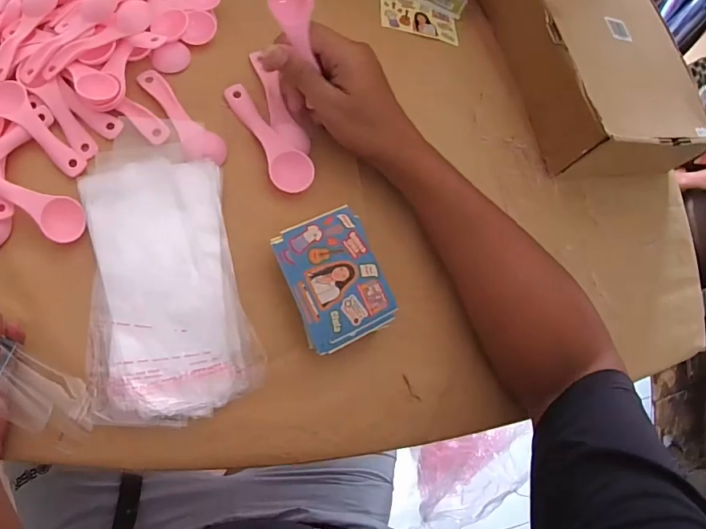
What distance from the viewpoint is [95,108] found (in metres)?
0.35

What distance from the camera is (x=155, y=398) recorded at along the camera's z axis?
314 mm

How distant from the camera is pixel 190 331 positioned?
13.44 inches

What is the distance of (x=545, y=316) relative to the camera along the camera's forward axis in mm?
368

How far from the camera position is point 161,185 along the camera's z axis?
355mm

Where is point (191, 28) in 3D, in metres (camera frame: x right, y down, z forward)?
(-0.140, -0.216, 0.395)

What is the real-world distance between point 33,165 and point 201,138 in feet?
0.47

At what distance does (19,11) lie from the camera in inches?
12.99

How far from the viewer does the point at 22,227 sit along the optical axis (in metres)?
0.32

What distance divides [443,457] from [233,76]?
55.6 centimetres

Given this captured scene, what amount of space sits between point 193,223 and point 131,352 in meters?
0.11

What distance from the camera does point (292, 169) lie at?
39.2cm

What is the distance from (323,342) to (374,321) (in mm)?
42

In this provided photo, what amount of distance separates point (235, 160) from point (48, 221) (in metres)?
0.16

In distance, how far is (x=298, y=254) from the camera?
1.202ft

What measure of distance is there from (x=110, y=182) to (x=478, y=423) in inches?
14.43

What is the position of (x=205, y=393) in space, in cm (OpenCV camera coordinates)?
(-9.9, 9.3, 32.9)

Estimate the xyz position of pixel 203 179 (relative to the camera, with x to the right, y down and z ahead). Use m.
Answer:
(-0.115, -0.066, 0.366)
